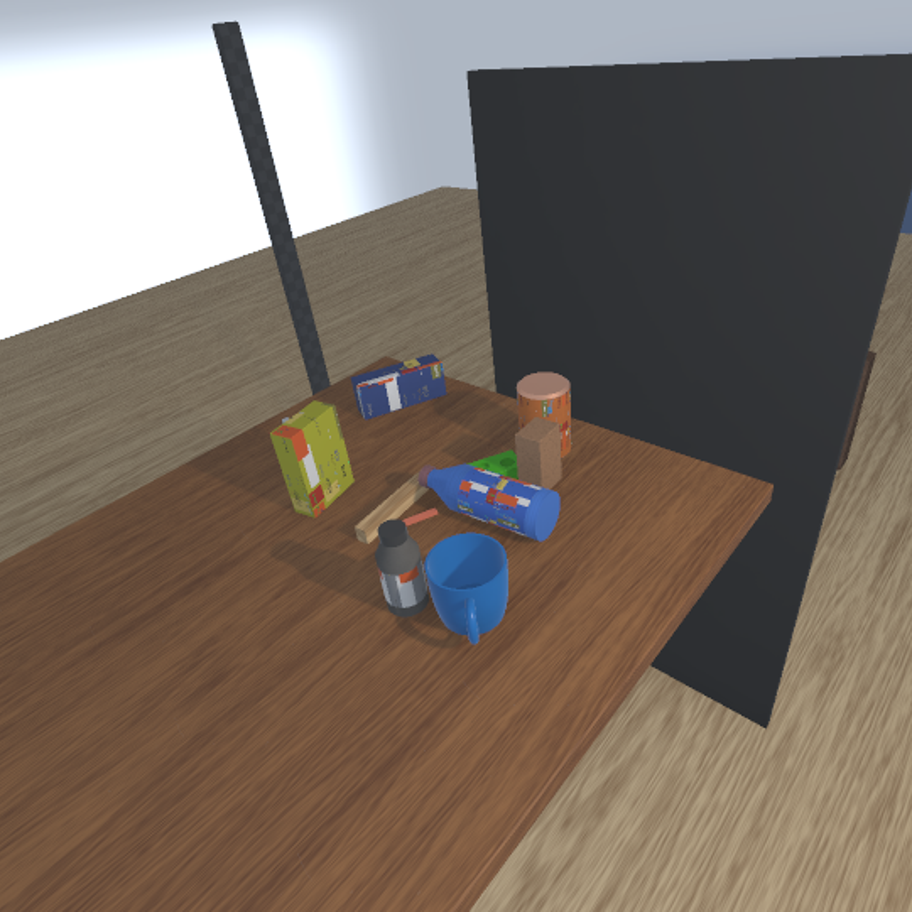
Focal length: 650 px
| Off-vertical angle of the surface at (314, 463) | 0° |
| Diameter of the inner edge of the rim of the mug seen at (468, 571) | 8.0 centimetres |
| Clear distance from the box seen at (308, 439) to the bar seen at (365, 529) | 8.1 centimetres |
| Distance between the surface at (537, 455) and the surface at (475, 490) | 9.4 centimetres |
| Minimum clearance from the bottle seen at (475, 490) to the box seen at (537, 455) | 3.1 centimetres |
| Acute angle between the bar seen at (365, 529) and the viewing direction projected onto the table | 40° |
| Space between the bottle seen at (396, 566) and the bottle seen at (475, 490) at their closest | 11.3 centimetres |
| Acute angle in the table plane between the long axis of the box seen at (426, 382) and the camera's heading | 70° |
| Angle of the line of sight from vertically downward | 56° |
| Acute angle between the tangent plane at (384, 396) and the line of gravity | 0° |
